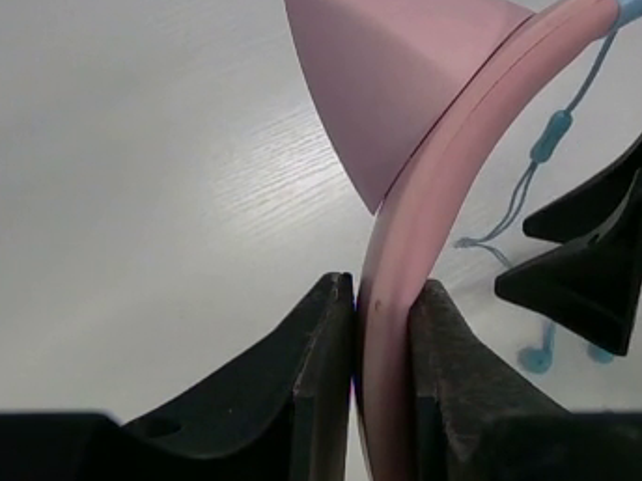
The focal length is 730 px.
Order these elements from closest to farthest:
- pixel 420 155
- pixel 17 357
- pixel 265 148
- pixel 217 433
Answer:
1. pixel 217 433
2. pixel 420 155
3. pixel 17 357
4. pixel 265 148

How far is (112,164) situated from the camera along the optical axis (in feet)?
1.56

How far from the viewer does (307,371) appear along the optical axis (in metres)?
0.10

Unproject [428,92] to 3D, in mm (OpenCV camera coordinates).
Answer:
(19, -27, 129)

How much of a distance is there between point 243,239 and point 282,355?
0.37m

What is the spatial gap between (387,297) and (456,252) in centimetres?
36.4

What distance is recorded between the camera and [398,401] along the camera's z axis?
0.12 metres

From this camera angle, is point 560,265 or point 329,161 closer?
point 560,265

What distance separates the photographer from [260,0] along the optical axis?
50.4cm

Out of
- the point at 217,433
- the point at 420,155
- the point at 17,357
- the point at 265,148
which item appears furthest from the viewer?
the point at 265,148

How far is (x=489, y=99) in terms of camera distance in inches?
4.93

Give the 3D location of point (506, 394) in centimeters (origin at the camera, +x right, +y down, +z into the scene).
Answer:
(2.2, 1.8, 8.4)

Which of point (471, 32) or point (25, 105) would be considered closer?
point (471, 32)

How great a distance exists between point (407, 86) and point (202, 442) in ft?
0.27

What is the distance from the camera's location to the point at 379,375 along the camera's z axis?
0.12 m

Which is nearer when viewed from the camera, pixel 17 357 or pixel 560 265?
pixel 560 265

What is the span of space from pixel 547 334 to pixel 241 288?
201mm

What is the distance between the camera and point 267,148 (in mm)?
484

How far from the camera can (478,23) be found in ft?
0.44

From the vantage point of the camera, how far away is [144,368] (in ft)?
1.49

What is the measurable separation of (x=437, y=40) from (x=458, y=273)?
35.5cm

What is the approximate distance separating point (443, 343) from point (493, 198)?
0.40m

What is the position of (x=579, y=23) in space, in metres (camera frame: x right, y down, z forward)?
(0.046, -0.039, 0.124)
